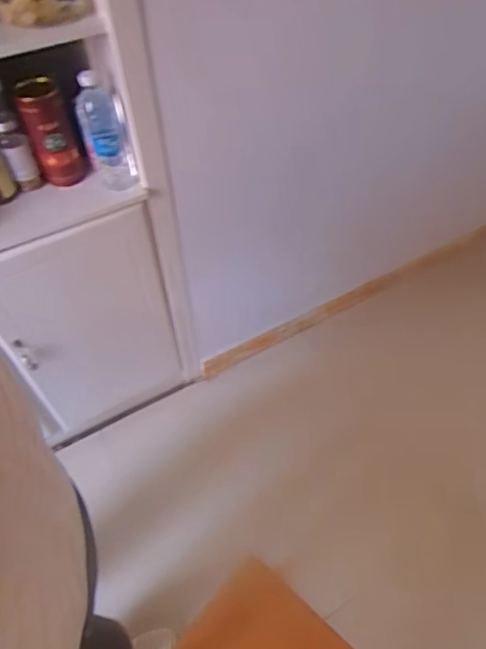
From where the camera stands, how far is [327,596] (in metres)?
1.162

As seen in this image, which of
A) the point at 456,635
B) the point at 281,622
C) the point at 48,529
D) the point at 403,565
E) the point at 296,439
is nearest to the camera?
the point at 48,529

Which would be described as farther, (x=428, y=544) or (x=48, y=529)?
(x=428, y=544)

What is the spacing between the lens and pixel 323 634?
0.736 m

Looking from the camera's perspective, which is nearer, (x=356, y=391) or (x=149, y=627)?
(x=149, y=627)

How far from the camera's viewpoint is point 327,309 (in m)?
1.616

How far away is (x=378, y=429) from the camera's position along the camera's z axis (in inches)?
55.40

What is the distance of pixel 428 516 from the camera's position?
125.0 cm

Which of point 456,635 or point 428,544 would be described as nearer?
point 456,635

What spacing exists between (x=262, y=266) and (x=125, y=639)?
1039 millimetres

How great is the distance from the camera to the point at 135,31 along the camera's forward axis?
31.73 inches

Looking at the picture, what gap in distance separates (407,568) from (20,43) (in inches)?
54.78

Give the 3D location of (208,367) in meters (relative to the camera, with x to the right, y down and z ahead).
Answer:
(-0.114, 0.142, 1.500)

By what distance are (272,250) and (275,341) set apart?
348 millimetres

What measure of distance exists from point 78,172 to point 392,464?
1139 mm

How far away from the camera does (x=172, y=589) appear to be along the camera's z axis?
1.181 m

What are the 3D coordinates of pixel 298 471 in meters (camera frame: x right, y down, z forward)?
(0.172, 0.455, 1.409)

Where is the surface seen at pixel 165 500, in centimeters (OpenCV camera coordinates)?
(-23.5, 53.3, 138.1)

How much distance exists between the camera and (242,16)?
726 mm

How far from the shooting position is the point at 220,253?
1.385 meters

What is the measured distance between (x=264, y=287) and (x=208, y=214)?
30.1 cm

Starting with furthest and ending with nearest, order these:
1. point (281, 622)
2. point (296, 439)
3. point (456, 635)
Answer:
point (296, 439), point (456, 635), point (281, 622)

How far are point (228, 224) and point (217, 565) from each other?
0.950 meters
